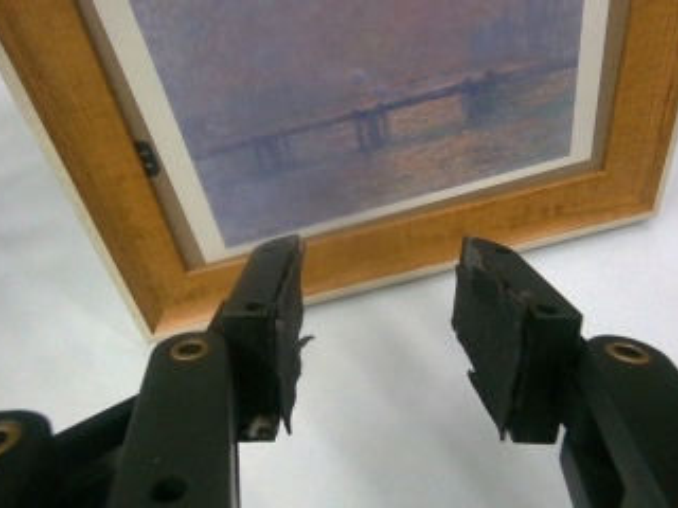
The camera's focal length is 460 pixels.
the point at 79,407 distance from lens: 0.198 metres
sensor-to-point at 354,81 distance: 0.169 metres
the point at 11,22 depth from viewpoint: 0.139 metres
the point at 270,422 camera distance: 0.076 metres
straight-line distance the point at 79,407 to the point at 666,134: 0.281 metres
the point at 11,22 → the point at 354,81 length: 0.111 metres
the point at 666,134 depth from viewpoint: 0.200 metres
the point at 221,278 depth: 0.203 metres
